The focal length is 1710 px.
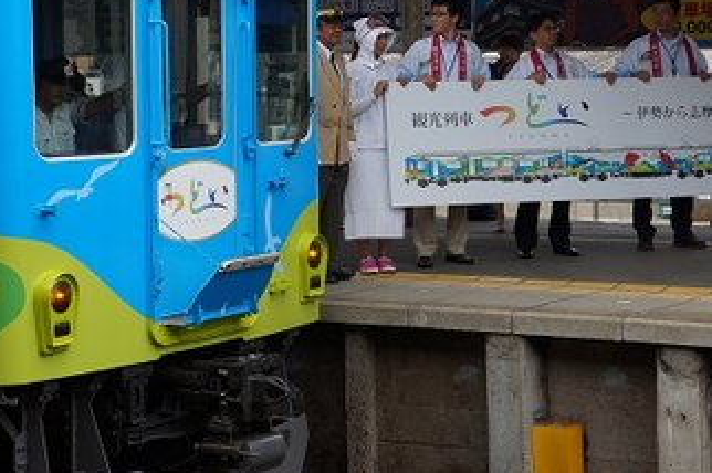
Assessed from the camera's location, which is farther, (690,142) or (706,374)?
(690,142)

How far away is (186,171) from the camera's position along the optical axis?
7.39 m

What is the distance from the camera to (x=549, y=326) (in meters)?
8.54

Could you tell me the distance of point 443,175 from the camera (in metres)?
10.5

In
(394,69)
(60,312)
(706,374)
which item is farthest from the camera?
(394,69)

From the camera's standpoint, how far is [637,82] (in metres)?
11.2

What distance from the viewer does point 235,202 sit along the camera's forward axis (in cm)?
768

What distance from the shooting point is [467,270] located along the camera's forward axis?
10.7 m

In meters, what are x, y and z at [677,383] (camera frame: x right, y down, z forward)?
(1.54, 0.70, 8.22)

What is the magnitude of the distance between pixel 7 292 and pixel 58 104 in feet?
2.64

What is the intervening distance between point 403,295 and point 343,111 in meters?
1.23

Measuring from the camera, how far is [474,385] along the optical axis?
906cm

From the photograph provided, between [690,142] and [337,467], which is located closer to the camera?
[337,467]

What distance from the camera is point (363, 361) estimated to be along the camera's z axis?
9282mm

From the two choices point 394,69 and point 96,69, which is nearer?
point 96,69

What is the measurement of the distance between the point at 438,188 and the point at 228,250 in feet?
10.2

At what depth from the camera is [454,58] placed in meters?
10.8

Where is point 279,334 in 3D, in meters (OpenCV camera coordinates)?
(-0.37, 0.48, 8.38)

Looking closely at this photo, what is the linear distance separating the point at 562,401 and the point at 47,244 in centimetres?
316

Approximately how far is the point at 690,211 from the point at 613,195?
3.88 ft

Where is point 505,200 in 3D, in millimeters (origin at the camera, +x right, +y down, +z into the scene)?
(942, -231, 10778)

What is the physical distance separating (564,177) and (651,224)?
3.73 ft

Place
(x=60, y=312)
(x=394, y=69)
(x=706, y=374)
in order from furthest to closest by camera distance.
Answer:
(x=394, y=69) > (x=706, y=374) > (x=60, y=312)
